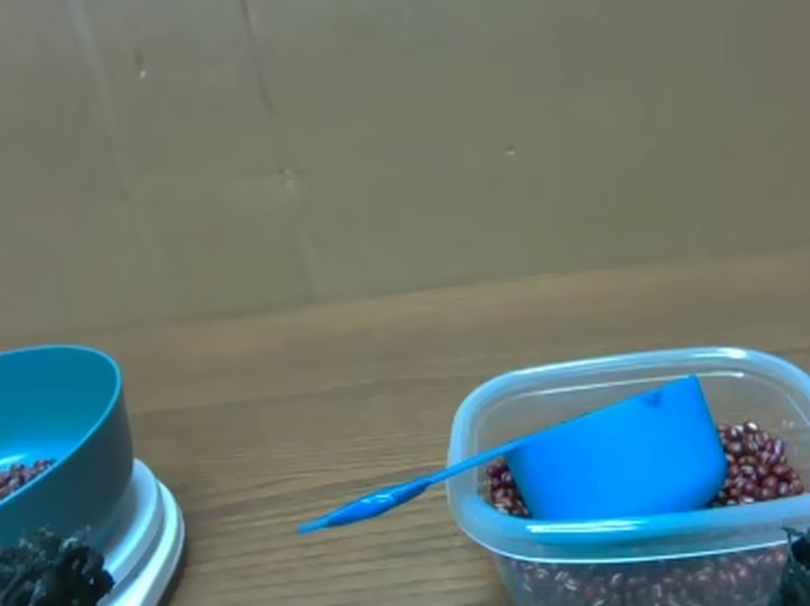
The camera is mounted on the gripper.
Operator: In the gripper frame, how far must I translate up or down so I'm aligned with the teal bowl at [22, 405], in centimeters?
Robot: 13.9 cm down
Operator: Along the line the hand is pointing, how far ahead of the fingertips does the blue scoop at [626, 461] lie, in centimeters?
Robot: 14.3 cm
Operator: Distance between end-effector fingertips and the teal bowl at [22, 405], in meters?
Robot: 0.379 m
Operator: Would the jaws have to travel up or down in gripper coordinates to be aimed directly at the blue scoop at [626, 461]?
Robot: down
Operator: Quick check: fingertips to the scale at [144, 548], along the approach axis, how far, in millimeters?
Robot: 185 mm
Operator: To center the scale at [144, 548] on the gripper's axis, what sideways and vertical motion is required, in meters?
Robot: 0.142 m left, then 0.170 m down
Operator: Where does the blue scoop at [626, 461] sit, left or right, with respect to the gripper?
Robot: right
